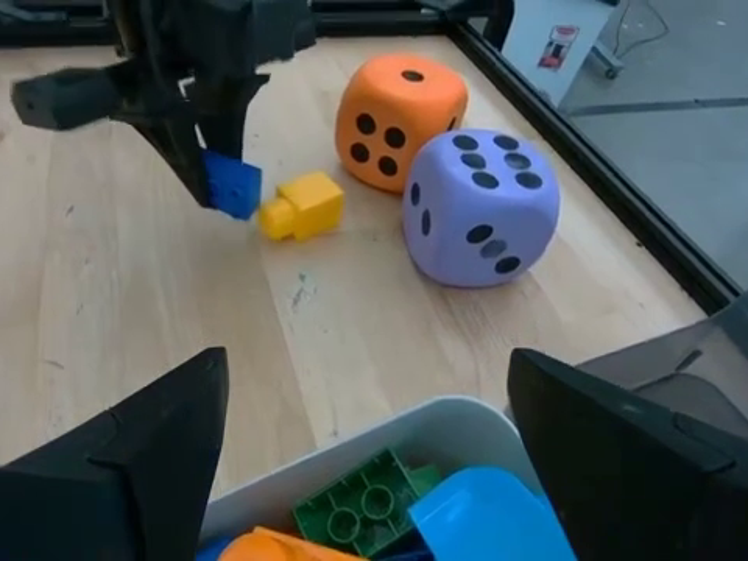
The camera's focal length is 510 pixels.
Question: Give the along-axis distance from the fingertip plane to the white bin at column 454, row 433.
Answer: 8.1 centimeters

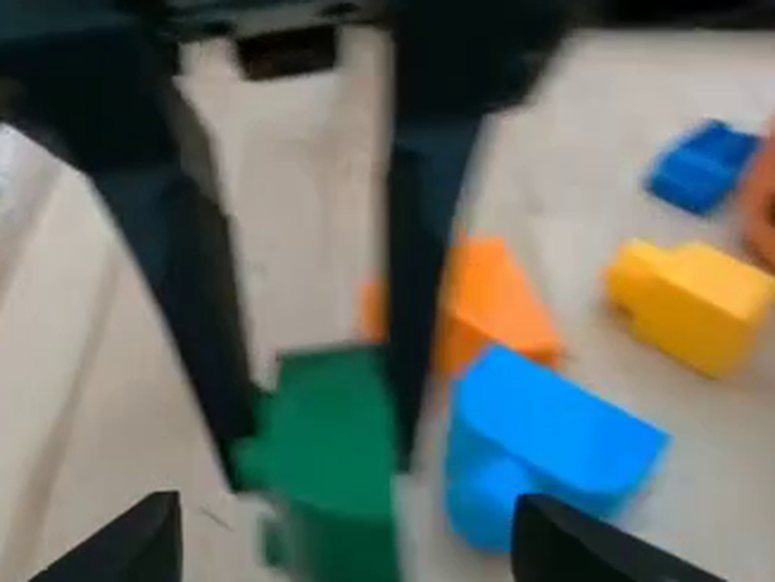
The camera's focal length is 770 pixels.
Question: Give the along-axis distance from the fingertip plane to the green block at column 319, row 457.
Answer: 0.7 centimeters

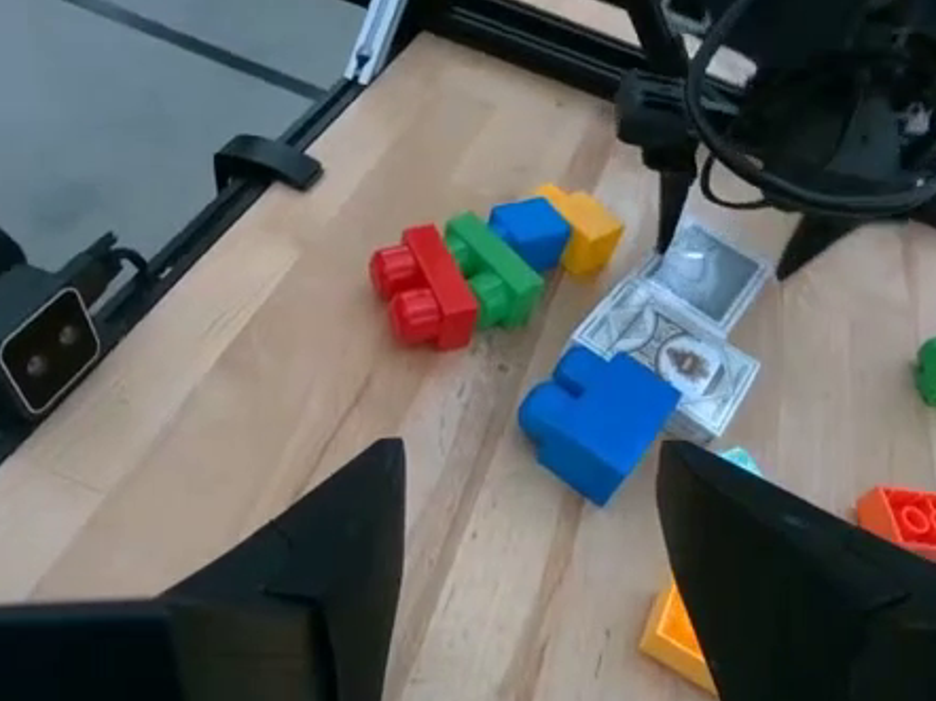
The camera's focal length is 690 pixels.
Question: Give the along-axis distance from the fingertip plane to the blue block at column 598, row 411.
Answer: 19.5 centimeters

